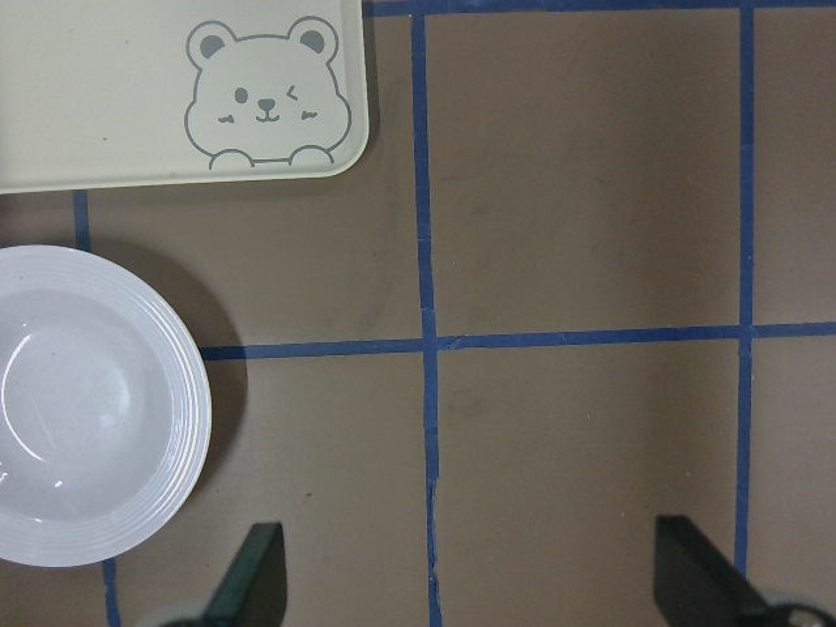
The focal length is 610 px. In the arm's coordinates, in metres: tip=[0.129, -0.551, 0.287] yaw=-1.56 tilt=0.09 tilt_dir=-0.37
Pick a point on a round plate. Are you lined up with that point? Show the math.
Round plate: pixel (106, 405)
Going straight down, the gripper lands at: (425, 380)
Gap right in the image ≈ -0.235 m
Gap up in the image ≈ -0.010 m
Image right, in the arm's axes = (cos(yaw), sin(yaw)) = (cos(-1.56), sin(-1.56)) = (0.011, -1.000)
Image up, in the arm's axes = (-sin(yaw), cos(yaw)) = (1.000, 0.011)
Move = gap right × image right + gap up × image up = -0.235 × (0.011, -1.000) + (-0.010) × (1.000, 0.011) = (-0.013, 0.235) m
Target = tip + move = (0.129, -0.551) + (-0.013, 0.235) = (0.116, -0.316) m
Distance to move = √((-0.013)² + 0.235²) = 0.235 m
Lined up (within 0.02 m)? 0.235 ≥ 0.02, so no
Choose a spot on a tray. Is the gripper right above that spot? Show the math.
Tray: pixel (126, 92)
Going straight down, the gripper lands at: (425, 380)
Gap right in the image ≈ -0.206 m
Gap up in the image ≈ 0.212 m
Image right, in the arm's axes = (cos(yaw), sin(yaw)) = (cos(-1.56), sin(-1.56)) = (0.011, -1.000)
Image up, in the arm's axes = (-sin(yaw), cos(yaw)) = (1.000, 0.011)
Move = gap right × image right + gap up × image up = -0.206 × (0.011, -1.000) + 0.212 × (1.000, 0.011) = (0.210, 0.208) m
Target = tip + move = (0.129, -0.551) + (0.210, 0.208) = (0.339, -0.343) m
Distance to move = √(0.210² + 0.208²) = 0.296 m
Lined up (within 0.02 m)? 0.296 ≥ 0.02, so no
